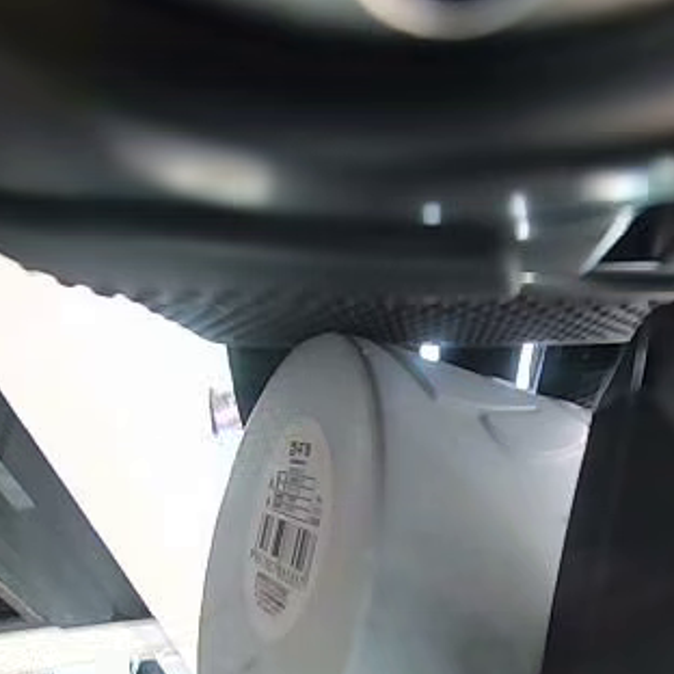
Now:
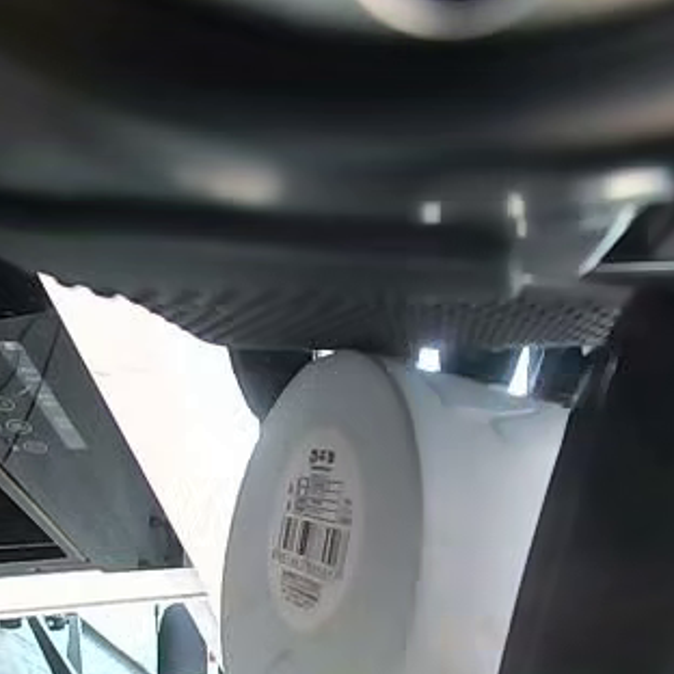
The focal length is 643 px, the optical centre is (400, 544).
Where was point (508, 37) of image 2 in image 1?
on the gripper
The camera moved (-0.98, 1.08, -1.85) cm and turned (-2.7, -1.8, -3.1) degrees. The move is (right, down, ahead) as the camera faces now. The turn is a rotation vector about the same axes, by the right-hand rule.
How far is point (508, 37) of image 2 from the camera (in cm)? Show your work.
Same point in image 1: it moves with the camera, so can't triangulate
Estimated depth ≈ 3.9 cm
